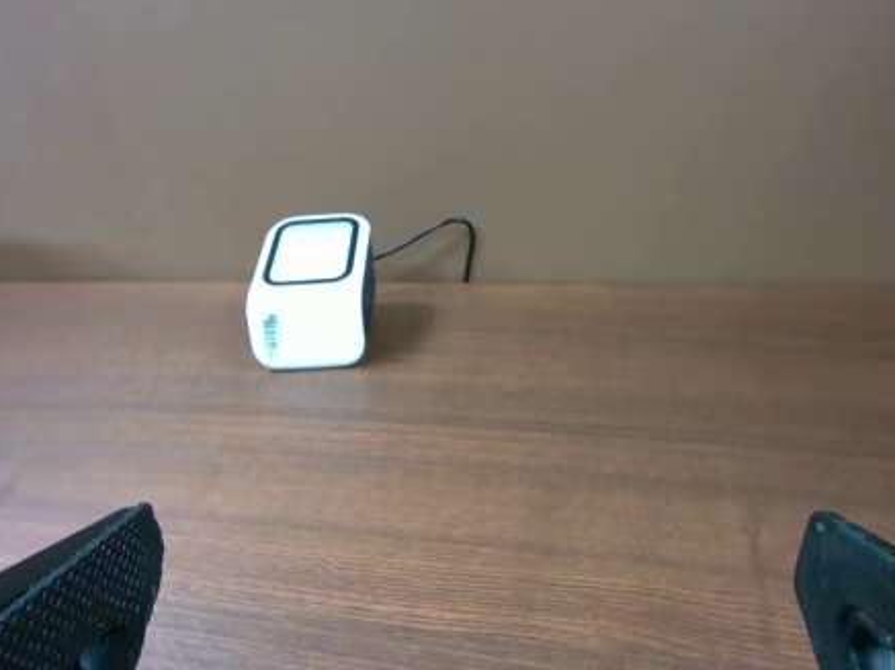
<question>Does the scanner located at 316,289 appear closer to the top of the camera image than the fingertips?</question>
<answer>yes</answer>
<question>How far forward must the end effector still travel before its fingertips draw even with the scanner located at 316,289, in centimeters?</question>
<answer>38.6</answer>
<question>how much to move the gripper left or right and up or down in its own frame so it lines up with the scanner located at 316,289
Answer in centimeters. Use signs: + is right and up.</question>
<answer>-12.5, -13.1</answer>
